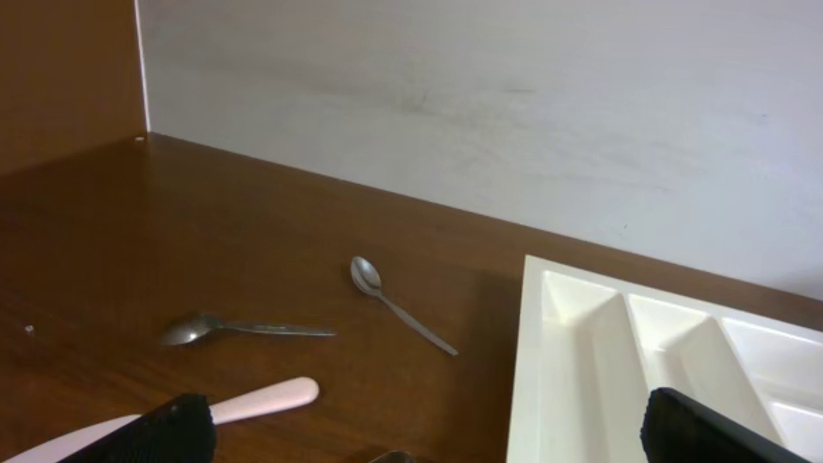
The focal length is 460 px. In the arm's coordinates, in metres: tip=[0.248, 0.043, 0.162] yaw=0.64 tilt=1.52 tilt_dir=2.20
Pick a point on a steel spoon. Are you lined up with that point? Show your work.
Steel spoon: at (366, 278)
Spot straight below the gripper: below the image
Offset right in the image ≈ -0.034 m
Offset up in the image ≈ 0.304 m
Image right, in the arm's axes = (cos(yaw), sin(yaw)) = (cos(0.64), sin(0.64)) = (0.802, 0.597)
Image up, in the arm's axes = (-sin(yaw), cos(yaw)) = (-0.597, 0.802)
Move = offset right × image right + offset up × image up = -0.034 × (0.802, 0.597) + 0.304 × (-0.597, 0.802) = (-0.209, 0.224) m
Target = tip + move = (0.248, 0.043) + (-0.209, 0.224) = (0.039, 0.267) m
Length of the move = √((-0.209)² + 0.224²) = 0.306 m
Lined up (within 0.02 m)? 0.306 ≥ 0.02, so no
